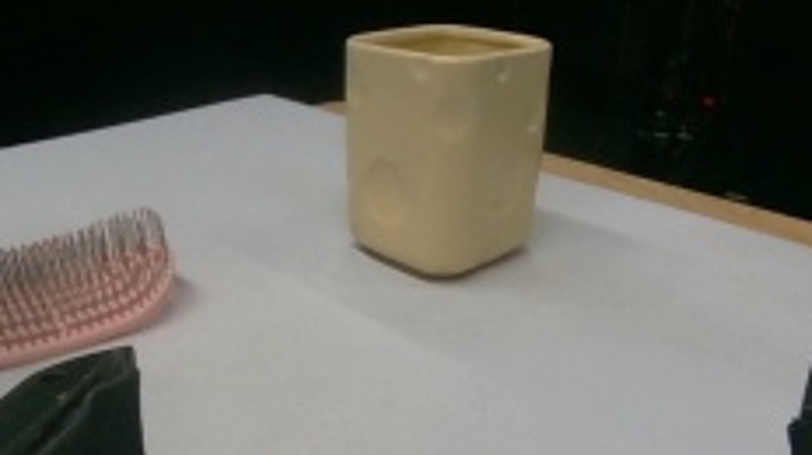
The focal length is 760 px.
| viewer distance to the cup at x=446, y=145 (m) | 0.345 |
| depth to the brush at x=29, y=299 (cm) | 33.9 |
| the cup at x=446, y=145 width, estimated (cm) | 9.8 |
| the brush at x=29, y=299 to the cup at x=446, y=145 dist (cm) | 19.9 |
